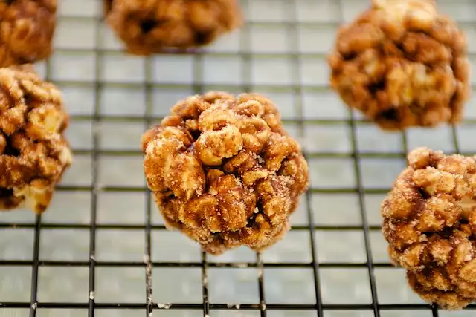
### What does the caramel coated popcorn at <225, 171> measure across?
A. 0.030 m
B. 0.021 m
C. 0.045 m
C.

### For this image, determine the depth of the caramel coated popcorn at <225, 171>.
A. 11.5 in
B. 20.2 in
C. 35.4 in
A.

